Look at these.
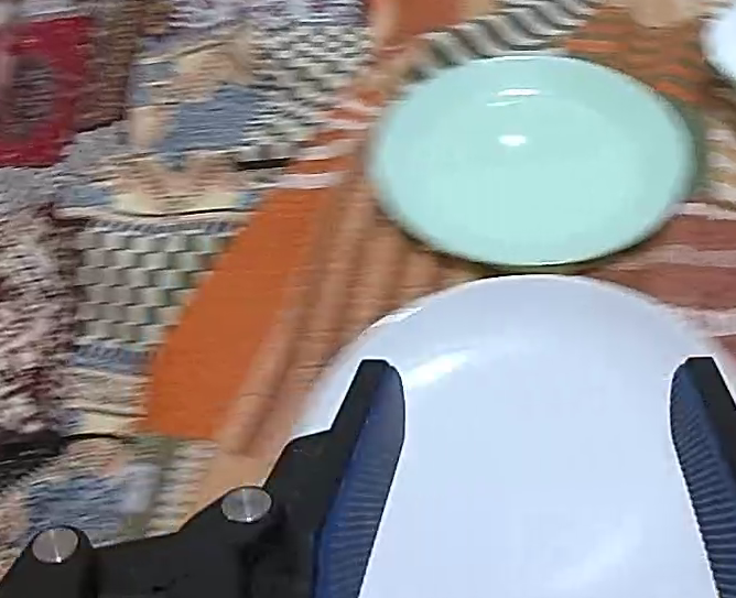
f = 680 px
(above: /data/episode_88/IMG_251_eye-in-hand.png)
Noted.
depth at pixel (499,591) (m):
0.239
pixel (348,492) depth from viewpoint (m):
0.091
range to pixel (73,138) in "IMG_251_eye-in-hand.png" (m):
0.691
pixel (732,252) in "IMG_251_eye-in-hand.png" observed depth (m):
0.307
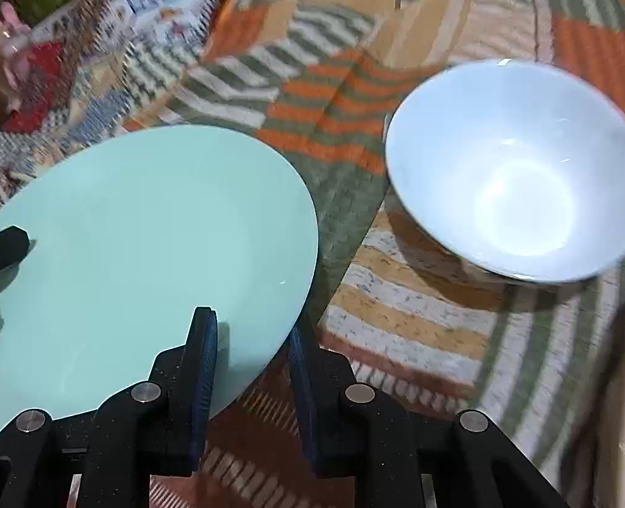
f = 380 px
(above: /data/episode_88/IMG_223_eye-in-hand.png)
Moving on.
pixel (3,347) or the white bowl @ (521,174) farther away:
white bowl @ (521,174)
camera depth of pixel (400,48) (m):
0.284
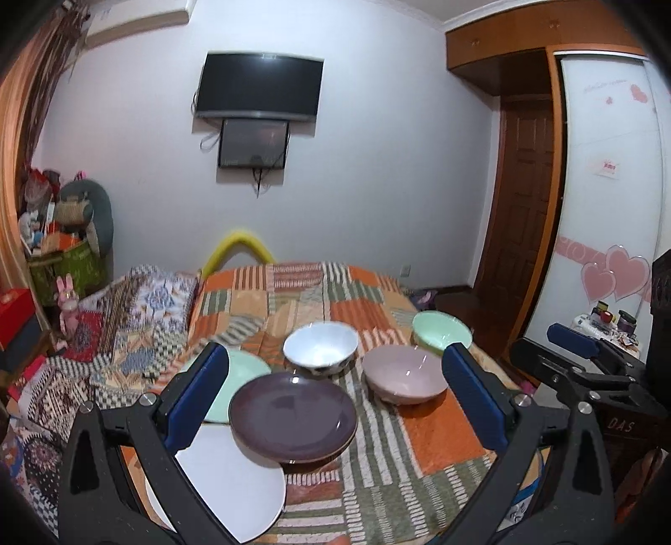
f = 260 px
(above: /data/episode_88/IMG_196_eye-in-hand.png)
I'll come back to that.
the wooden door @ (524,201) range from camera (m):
1.689
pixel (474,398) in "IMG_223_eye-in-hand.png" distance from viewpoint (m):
0.149
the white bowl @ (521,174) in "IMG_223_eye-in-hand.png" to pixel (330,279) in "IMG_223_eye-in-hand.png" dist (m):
0.132
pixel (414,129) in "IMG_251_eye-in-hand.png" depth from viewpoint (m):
0.406
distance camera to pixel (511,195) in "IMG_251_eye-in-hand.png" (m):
0.372
